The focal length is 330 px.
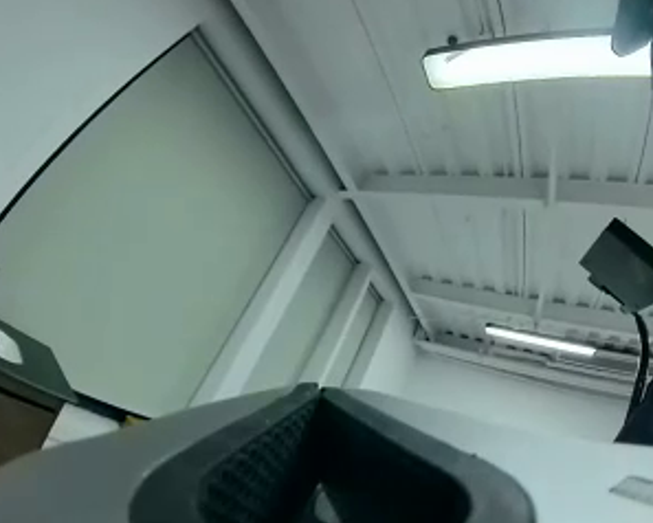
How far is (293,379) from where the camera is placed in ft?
9.54

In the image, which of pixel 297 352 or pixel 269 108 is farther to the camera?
pixel 297 352

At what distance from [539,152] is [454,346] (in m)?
3.46

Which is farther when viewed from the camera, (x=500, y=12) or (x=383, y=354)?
(x=383, y=354)

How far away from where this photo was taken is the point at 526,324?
3381 mm

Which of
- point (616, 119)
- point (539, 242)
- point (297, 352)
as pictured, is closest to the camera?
point (616, 119)

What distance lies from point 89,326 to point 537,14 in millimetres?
2552

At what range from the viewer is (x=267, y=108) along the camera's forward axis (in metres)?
1.99

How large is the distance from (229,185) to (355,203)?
113.2 centimetres

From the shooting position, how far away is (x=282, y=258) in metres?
2.45

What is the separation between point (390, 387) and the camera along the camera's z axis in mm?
4276

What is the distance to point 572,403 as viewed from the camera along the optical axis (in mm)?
3498

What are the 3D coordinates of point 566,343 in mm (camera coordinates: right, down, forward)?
(2408, 871, 2965)

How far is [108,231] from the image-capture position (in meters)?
1.45

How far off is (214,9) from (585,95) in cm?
202.4

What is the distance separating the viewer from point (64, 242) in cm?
128.3

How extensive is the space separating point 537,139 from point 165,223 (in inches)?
84.66

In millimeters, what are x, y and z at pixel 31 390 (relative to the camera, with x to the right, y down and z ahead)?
(-854, 400, 759)

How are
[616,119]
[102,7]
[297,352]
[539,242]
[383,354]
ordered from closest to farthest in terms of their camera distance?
1. [102,7]
2. [616,119]
3. [539,242]
4. [297,352]
5. [383,354]

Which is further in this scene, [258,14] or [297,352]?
[297,352]

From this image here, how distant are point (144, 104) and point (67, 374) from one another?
142.0cm

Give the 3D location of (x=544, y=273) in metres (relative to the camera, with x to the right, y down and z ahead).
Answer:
(1.925, 0.136, 2.686)

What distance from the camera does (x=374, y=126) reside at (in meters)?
2.14
